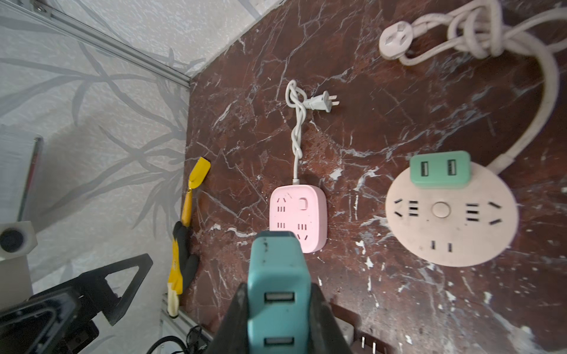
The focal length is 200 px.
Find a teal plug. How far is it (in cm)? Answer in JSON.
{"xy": [440, 170], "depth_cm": 16.9}
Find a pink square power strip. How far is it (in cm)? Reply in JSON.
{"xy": [298, 202], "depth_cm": 31.1}
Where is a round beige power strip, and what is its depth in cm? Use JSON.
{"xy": [455, 227], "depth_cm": 19.2}
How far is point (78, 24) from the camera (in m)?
0.544
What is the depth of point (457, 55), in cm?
22.8
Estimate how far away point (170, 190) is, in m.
0.723
